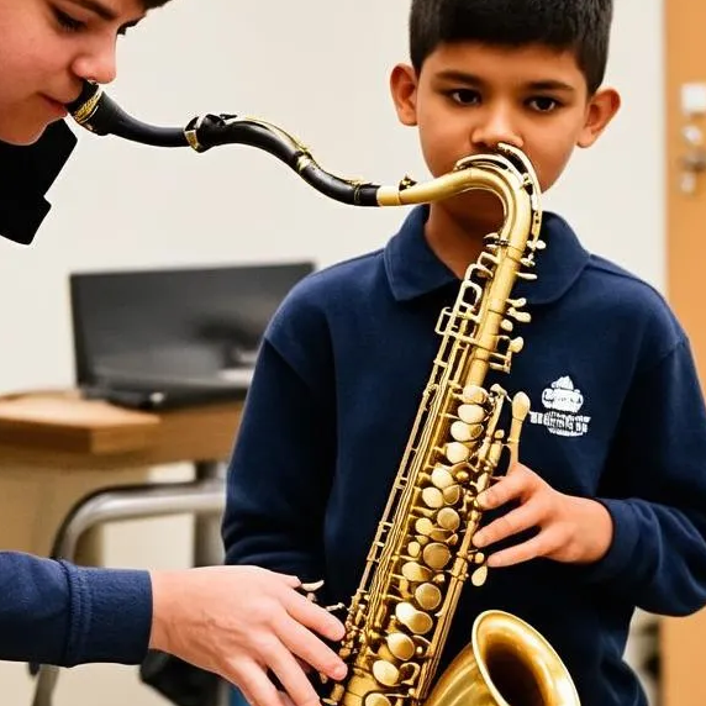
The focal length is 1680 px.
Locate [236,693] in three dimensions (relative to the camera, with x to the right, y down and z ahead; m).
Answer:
(-0.17, 0.50, 2.48)

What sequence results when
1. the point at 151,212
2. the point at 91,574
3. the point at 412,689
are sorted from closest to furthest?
the point at 91,574
the point at 412,689
the point at 151,212

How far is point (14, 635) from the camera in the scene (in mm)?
1157

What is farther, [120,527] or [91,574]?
[120,527]

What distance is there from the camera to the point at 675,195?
3.57 meters

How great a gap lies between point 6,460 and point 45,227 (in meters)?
0.84

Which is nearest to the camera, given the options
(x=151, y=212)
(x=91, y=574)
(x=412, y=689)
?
(x=91, y=574)

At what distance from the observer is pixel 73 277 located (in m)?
2.58

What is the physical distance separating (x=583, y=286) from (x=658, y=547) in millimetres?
254

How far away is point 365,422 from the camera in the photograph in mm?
1543

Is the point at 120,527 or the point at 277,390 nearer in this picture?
the point at 277,390

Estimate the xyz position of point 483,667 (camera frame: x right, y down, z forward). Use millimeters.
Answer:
(110, 266, 1439)

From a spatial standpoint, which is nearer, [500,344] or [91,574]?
[91,574]

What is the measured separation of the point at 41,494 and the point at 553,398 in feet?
3.96

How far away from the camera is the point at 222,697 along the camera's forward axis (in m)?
2.63

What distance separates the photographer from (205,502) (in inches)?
98.9

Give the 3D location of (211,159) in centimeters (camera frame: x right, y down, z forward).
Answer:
(-29, -40, 343)

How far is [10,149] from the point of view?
1.53 metres

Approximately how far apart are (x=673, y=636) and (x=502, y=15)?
2.28 metres

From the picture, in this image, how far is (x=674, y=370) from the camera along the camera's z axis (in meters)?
1.57

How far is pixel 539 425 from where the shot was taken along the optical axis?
153 centimetres

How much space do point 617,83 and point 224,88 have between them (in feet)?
3.13

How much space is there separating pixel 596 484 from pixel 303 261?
183 centimetres
